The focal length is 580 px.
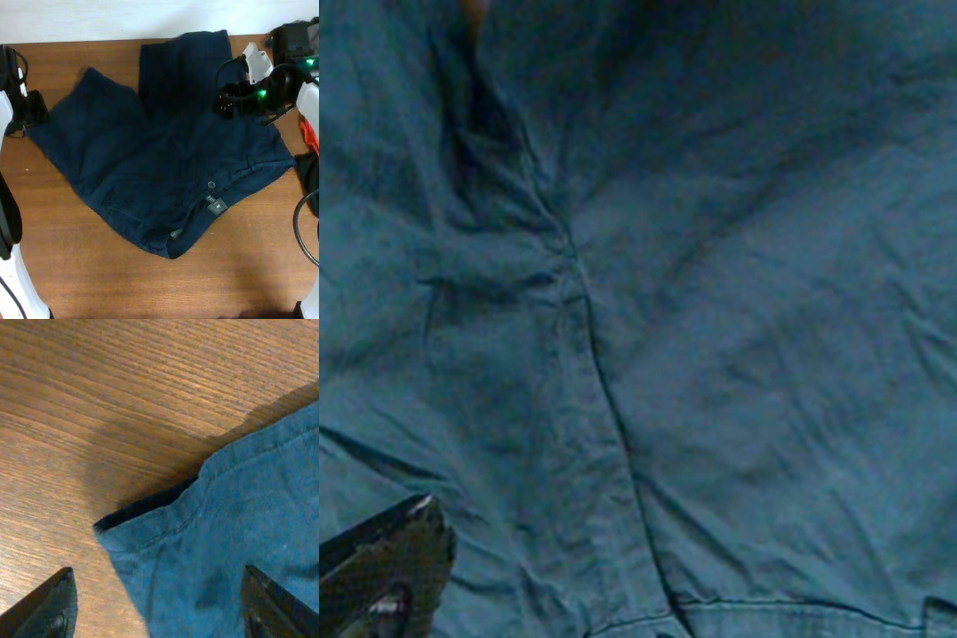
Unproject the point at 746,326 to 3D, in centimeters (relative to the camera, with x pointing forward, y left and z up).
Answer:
(24.2, -4.7, -0.3)

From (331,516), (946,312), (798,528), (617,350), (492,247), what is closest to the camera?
(946,312)

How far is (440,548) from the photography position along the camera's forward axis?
9.9cm

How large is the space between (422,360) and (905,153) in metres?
0.260

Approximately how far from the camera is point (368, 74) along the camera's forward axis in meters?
0.332

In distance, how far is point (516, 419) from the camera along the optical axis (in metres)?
0.301

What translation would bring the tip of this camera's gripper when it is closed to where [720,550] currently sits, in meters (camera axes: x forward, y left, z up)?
(0.156, -0.024, -0.067)

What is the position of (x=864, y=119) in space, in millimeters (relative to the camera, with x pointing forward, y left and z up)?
(216, -89, 79)

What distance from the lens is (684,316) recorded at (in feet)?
0.838

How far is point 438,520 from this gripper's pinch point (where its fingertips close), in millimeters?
45

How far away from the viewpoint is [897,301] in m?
0.212

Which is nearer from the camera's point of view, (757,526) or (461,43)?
(757,526)

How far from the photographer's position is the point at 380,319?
1.118 feet

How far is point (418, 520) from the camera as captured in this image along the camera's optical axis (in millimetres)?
92

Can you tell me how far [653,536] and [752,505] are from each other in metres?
0.052

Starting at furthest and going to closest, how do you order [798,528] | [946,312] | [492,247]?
1. [492,247]
2. [798,528]
3. [946,312]

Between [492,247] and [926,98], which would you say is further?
[492,247]

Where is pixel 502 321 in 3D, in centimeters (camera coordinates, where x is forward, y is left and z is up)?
(30.4, 6.7, -0.1)

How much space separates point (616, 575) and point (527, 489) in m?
0.062

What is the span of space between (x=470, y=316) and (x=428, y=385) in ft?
0.151

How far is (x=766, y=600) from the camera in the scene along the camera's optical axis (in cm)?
24.0

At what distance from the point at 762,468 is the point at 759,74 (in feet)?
0.546

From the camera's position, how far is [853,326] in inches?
8.67

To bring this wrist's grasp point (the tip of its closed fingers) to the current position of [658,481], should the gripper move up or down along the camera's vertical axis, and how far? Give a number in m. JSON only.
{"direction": "down", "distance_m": 0.039}

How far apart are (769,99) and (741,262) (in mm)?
69

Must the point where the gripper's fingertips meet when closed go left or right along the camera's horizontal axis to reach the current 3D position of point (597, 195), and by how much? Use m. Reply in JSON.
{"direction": "left", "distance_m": 0.030}

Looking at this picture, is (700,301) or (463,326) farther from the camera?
(463,326)
